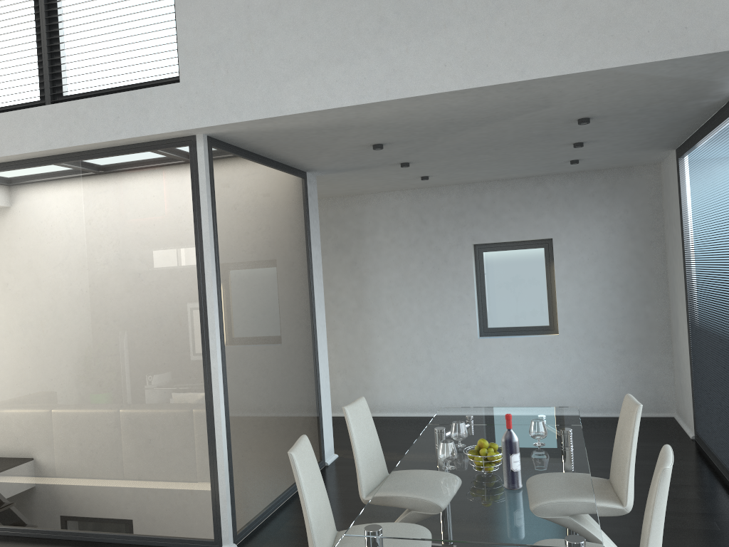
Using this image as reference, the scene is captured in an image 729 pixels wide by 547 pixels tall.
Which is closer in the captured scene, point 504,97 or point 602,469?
point 504,97

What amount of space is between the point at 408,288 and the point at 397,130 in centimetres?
341

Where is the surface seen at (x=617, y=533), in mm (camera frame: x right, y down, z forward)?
(1592, 1632, 3970)

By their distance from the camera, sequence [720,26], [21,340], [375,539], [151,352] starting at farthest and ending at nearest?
[21,340], [151,352], [720,26], [375,539]

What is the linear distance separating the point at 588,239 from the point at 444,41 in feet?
13.6

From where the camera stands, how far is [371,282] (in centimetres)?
767

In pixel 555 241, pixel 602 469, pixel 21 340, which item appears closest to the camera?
pixel 21 340

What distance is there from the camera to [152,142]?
4190 mm

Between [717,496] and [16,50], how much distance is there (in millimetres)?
5900

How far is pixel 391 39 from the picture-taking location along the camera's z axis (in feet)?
11.7

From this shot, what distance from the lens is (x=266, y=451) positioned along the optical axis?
468cm

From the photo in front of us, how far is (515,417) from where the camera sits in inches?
161

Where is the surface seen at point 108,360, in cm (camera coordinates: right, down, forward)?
(-175, 60, 432)

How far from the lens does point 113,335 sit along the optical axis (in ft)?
14.1

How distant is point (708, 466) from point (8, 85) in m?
6.11

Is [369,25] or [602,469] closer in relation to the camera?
[369,25]

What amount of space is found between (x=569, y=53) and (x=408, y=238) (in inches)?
171

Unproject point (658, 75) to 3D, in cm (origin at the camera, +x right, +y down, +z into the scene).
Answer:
(160, -108, 342)

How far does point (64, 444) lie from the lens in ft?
14.6

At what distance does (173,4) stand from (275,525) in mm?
3586

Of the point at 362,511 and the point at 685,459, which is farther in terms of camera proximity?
the point at 685,459

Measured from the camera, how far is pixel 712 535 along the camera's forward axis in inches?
152

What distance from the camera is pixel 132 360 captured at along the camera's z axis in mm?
4266
